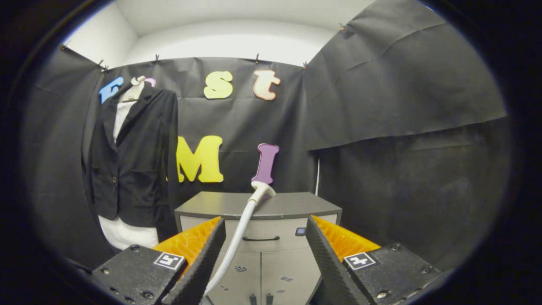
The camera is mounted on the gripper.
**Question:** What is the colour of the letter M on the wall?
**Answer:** The letter M is yellow.

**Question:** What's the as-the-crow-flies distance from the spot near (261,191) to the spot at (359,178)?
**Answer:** 43.0 centimeters

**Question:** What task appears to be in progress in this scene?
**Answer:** Handling a white wand-like tool, possibly steaming clothing

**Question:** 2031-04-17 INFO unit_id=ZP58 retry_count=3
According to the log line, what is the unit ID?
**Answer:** ZP58

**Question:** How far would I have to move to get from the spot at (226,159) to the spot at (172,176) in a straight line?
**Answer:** 45.8 centimeters

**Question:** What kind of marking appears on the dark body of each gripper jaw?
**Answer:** Each jaw bears a square black-and-white fiducial-style marker.

